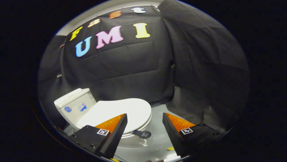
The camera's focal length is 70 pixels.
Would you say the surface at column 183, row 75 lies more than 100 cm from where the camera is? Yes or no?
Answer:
no
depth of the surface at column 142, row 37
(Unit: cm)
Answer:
approx. 72.7 cm
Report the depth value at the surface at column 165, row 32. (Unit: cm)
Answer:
approx. 71.9 cm
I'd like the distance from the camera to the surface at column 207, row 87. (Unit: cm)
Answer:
approx. 45.3 cm
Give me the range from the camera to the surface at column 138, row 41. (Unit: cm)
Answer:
approx. 74.4 cm
